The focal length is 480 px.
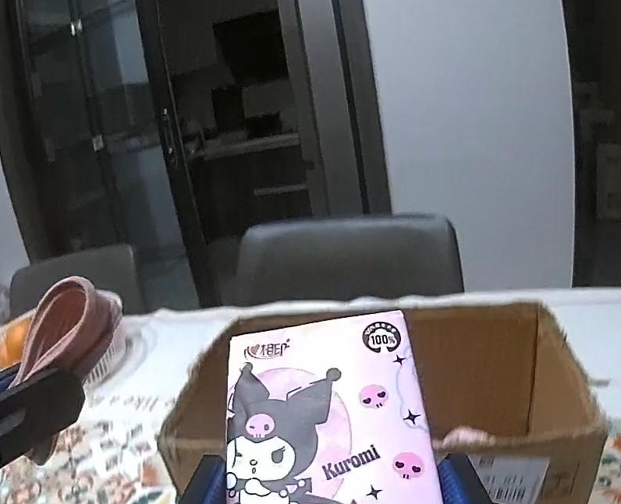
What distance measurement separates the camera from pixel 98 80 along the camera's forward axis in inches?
65.36

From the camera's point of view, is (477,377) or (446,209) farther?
(446,209)

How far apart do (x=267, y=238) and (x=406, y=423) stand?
27.32 inches

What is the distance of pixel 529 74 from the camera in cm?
123.5

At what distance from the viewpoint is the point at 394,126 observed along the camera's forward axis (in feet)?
4.547

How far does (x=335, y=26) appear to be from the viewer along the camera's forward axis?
4.668 feet

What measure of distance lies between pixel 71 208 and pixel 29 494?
5.629 feet

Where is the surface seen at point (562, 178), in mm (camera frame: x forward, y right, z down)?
(1308, 749, -248)

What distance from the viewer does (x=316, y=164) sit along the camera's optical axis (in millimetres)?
1724

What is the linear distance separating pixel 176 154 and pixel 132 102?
28.9cm

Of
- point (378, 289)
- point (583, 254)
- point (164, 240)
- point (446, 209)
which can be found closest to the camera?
point (378, 289)

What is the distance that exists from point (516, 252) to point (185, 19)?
315.1 cm

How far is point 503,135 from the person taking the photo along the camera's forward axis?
51.75 inches

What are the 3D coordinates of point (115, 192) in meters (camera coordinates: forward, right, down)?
(1.807, -0.770, -0.261)

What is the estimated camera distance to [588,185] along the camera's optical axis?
2.986m

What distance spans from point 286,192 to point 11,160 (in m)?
2.071

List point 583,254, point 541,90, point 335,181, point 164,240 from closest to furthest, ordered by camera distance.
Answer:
point 541,90 < point 335,181 < point 164,240 < point 583,254

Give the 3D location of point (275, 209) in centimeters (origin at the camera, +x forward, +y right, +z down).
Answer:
(356.6, -25.6, -32.1)

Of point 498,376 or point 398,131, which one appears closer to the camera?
point 498,376

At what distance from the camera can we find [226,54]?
3481 millimetres

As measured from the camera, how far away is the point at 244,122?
373.3 centimetres

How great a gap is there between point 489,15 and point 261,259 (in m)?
1.008

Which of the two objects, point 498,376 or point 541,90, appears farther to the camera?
point 541,90
